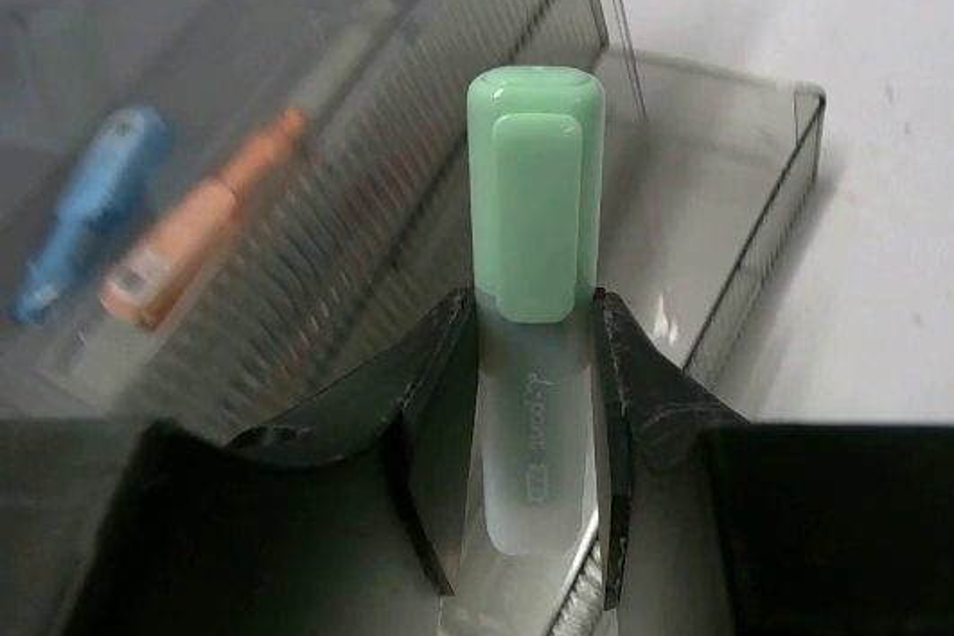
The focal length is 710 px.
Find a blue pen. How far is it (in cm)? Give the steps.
Location: (105, 191)
Edge pixels: (30, 322), (153, 109)
Span in pixels = √((153 - 30)² + (322 - 109)²) = 246 px
Real span ≈ 8.4 cm
Distance = focal length · real span / span in pixels = 710 · 8.4 / 246 = 24.2 cm
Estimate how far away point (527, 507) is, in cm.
15.9
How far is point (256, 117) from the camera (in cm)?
30.5
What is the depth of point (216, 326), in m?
0.162
